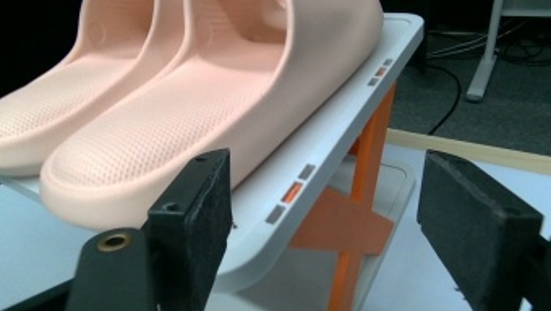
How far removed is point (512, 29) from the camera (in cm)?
173.4

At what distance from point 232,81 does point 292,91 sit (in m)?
0.034

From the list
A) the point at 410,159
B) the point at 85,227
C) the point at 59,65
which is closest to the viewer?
the point at 85,227

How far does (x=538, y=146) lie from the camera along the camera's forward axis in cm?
125.2

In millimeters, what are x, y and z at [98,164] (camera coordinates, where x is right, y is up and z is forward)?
(-68, -3, 138)

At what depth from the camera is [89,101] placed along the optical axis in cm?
20.1

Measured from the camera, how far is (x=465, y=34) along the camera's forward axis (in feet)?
6.495

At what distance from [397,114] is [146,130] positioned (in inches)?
61.66

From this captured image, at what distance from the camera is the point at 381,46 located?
243mm

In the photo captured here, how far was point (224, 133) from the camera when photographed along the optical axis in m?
0.148

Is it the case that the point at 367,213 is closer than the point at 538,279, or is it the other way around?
the point at 538,279

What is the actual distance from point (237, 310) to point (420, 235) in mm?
175

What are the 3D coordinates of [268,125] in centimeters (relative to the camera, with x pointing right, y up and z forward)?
(-0.3, 1.4, 16.2)

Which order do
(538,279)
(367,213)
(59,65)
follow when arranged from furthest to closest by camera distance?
(59,65)
(367,213)
(538,279)

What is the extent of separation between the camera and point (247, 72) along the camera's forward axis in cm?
19.4

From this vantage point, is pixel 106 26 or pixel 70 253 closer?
pixel 106 26

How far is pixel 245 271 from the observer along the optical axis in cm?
12.8

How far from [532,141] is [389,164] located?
1230 mm

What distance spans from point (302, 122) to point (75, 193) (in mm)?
105

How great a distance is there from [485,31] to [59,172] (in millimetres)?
2282

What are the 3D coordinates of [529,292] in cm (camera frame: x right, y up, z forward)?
(4.8, -2.6, 6.4)

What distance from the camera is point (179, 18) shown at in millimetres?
231

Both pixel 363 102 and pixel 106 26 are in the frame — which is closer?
pixel 363 102
